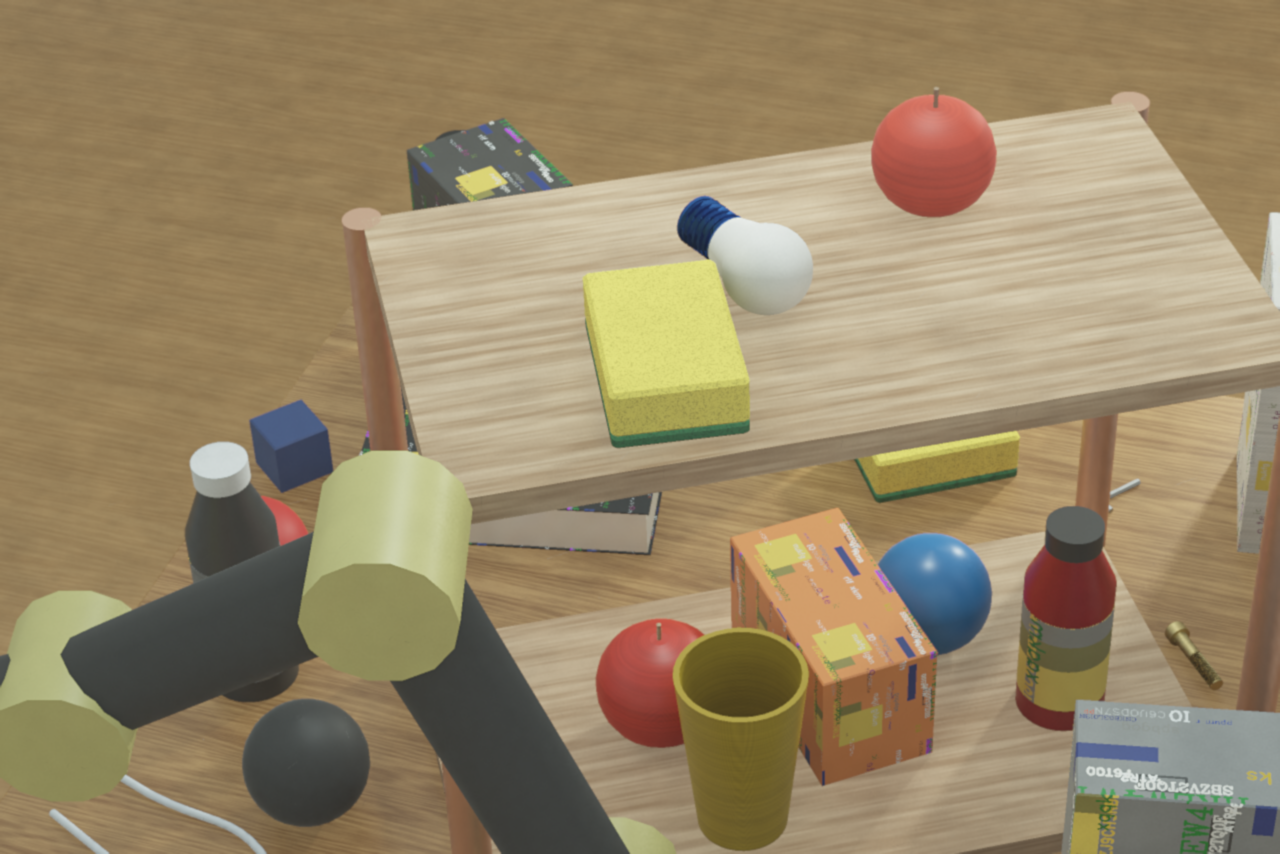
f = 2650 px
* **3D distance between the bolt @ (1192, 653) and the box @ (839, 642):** 0.23 metres
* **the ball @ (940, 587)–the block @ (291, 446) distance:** 0.42 metres
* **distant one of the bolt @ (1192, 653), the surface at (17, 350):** the surface at (17, 350)
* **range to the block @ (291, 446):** 1.60 metres
